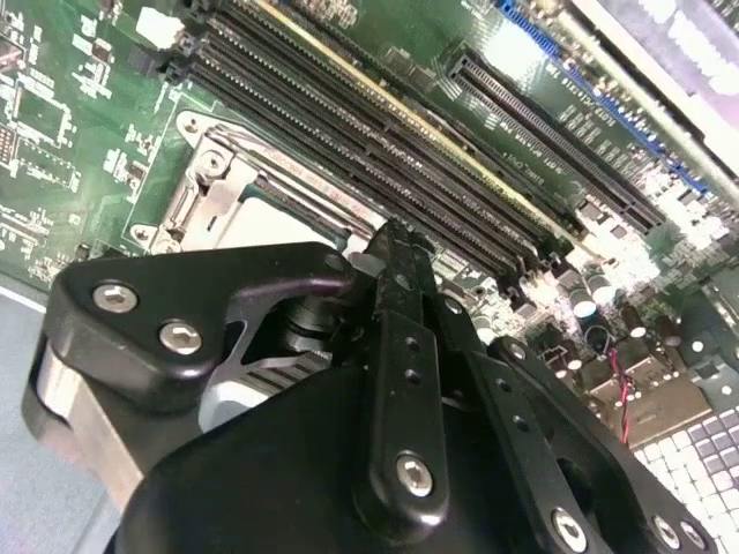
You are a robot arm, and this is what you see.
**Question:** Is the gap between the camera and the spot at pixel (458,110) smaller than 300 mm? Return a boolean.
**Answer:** True

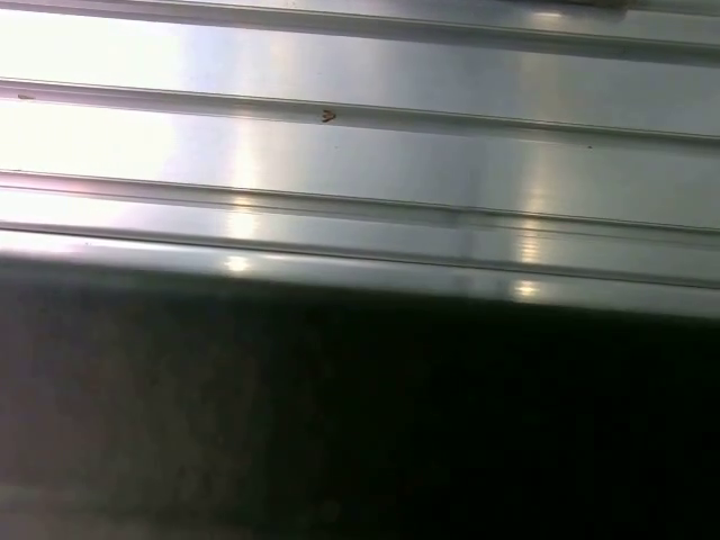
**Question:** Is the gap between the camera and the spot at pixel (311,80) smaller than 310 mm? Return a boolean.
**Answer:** True

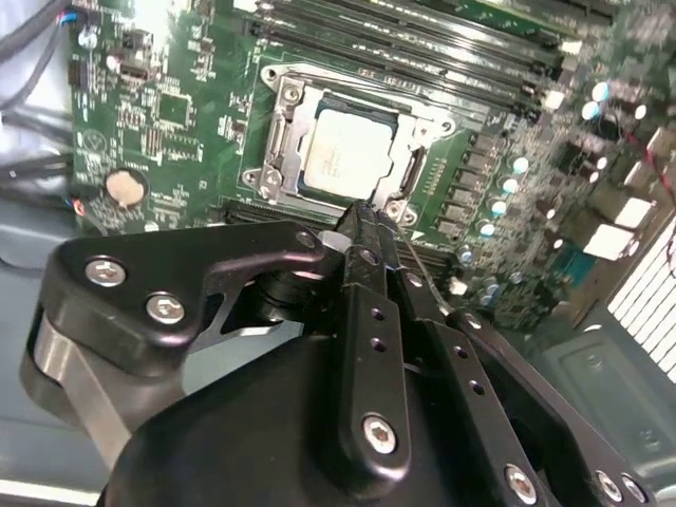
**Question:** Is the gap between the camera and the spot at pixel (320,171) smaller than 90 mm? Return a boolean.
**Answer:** False

